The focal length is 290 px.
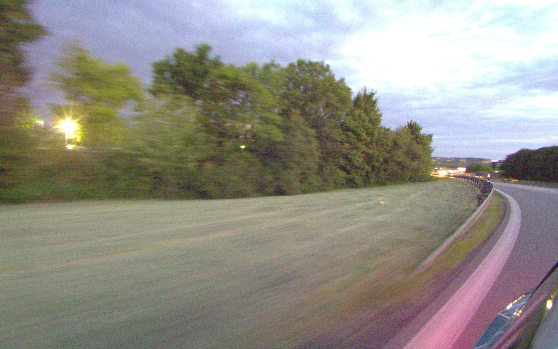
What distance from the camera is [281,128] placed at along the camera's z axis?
23584mm

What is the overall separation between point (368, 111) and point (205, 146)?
2104cm

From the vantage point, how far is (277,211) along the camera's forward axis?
10.5 metres

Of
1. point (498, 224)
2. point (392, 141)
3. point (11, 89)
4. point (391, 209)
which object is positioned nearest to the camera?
point (498, 224)

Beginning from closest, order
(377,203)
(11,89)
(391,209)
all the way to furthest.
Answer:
(391,209), (377,203), (11,89)

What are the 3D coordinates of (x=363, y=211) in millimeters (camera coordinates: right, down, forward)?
(3031, 1343, 9876)

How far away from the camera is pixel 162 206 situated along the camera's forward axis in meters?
13.1

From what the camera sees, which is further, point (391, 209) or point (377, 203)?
point (377, 203)

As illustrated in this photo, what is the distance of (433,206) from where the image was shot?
11.6 meters

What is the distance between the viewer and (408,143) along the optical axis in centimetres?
3675

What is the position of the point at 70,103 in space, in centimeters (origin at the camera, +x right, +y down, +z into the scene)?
(-1356, -430, 1908)

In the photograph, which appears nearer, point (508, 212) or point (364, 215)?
point (364, 215)

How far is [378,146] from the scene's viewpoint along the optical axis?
34.4m

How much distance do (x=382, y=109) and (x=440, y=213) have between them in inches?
1201

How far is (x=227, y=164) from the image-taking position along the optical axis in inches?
790

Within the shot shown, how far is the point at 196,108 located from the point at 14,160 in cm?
1220

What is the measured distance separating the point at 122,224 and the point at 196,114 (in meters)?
17.0

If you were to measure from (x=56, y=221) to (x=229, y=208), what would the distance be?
17.6 feet

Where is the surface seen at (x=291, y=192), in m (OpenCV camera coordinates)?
(1.15, 1.48, 20.31)

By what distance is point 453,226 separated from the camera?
7.71 metres

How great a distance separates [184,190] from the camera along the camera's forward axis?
18.1 metres

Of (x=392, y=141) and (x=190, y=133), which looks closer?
(x=190, y=133)

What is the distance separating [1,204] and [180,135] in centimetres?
931
